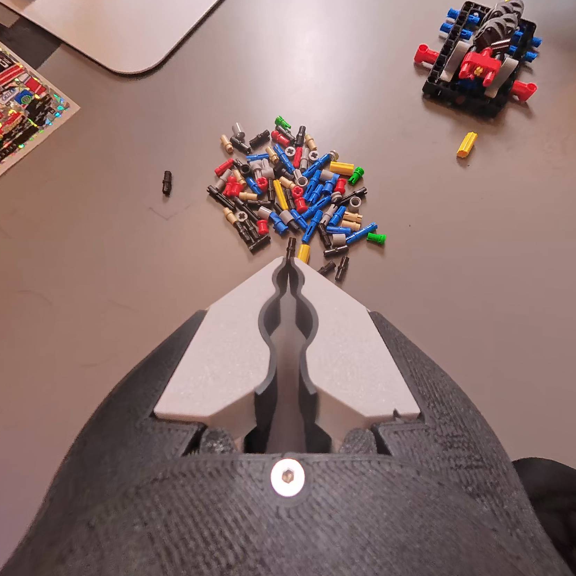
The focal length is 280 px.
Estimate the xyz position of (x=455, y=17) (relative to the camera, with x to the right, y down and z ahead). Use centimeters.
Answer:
(13.0, -21.0, 21.6)

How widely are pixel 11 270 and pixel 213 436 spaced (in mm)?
216

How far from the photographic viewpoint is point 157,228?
0.19 metres

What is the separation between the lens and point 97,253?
0.619 feet

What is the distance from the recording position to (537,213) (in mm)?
186

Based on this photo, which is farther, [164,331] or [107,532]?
[164,331]

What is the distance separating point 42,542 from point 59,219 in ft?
0.69

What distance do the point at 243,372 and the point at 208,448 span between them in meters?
0.02

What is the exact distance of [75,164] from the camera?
203 millimetres

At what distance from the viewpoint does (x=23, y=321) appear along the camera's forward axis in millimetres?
180

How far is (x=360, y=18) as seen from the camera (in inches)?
8.78

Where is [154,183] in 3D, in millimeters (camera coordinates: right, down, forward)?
(-94, -73, 198)

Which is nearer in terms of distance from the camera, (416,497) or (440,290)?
(416,497)

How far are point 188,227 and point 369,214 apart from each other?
0.12 meters

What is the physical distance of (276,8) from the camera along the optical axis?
0.745 feet

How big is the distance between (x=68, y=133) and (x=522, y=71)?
0.34 metres

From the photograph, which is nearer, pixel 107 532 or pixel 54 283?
pixel 107 532

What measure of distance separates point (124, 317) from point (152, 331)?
21 millimetres

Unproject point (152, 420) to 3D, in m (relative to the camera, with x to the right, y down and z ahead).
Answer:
(-0.031, 0.030, 0.064)

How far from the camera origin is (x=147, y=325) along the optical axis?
0.18 m

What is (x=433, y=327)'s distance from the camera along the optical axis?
173mm
